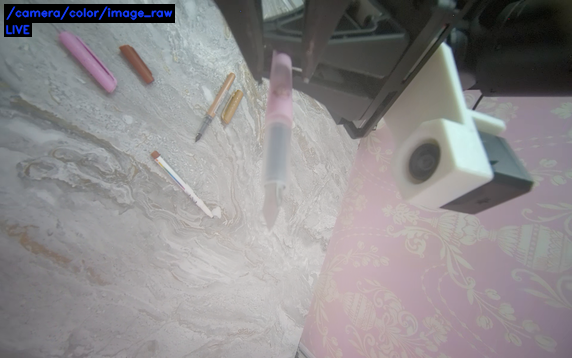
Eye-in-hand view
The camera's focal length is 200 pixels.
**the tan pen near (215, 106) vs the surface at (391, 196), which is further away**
the surface at (391, 196)

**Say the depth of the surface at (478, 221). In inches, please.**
17.7 inches

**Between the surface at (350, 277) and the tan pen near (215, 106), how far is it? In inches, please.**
22.3 inches

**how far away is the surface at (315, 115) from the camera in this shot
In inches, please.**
19.2 inches

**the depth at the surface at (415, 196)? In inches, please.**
3.9 inches

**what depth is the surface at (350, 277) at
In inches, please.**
23.8 inches

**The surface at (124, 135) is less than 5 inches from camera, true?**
no

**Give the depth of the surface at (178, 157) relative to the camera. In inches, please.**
11.9 inches

